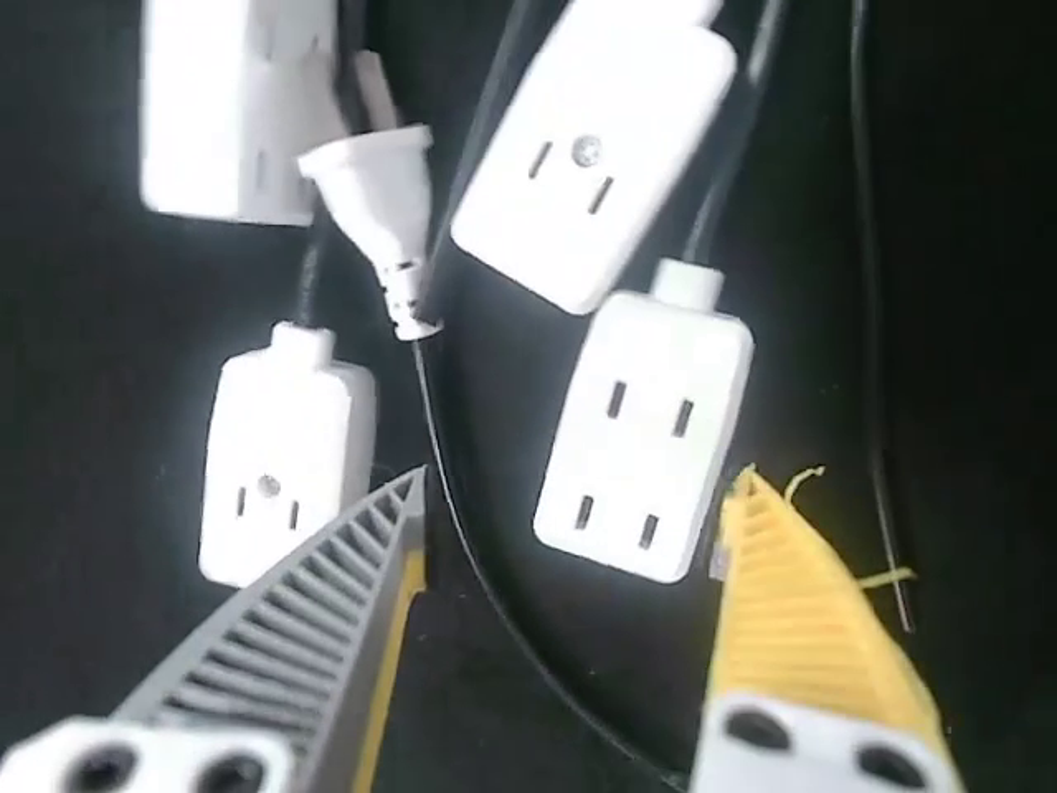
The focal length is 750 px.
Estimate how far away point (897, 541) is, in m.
0.142
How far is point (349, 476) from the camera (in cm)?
15.8
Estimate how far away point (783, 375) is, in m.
0.141
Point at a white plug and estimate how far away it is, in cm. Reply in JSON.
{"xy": [651, 408], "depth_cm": 13.1}
